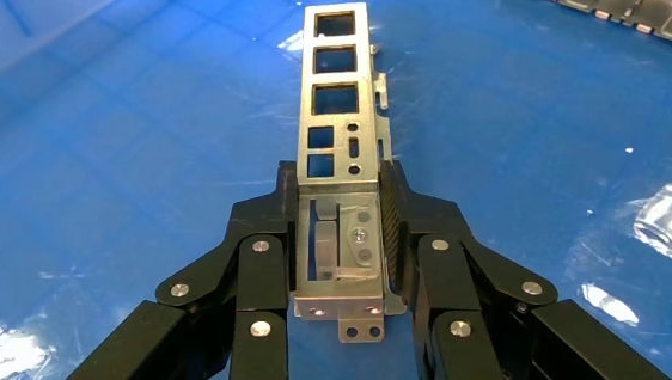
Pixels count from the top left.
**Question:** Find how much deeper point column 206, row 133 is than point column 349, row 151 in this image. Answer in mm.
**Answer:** 44 millimeters, approximately.

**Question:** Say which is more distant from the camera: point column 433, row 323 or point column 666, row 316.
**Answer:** Point column 666, row 316, by depth.

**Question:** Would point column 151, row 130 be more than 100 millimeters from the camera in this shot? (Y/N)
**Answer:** Y

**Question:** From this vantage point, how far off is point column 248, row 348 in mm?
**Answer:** Around 91 millimeters.

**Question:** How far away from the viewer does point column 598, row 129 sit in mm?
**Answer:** The depth is 207 millimeters.

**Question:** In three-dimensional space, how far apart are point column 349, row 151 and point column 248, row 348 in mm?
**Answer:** My estimate is 100 millimeters.

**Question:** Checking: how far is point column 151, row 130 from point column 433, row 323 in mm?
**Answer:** About 170 millimeters apart.

